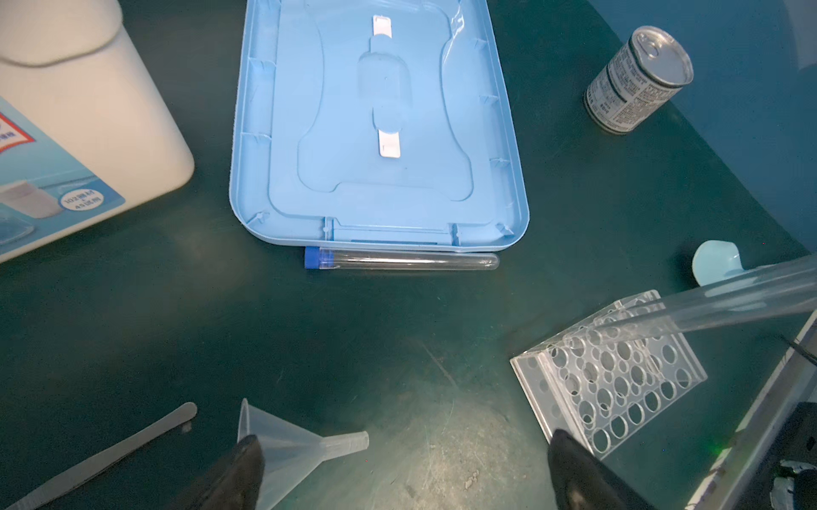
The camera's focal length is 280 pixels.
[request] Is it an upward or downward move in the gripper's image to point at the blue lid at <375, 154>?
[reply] Up
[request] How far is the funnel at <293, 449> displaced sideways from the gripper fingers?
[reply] 67 mm left
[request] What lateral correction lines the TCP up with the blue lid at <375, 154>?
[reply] 20 mm left
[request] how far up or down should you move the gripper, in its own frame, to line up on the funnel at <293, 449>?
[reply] 80 mm down
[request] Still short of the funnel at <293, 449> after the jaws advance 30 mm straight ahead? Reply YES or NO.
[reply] YES
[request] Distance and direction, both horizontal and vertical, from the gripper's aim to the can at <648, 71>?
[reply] 244 mm right, then 136 mm up
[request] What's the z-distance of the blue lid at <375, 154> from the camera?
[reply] 252 mm
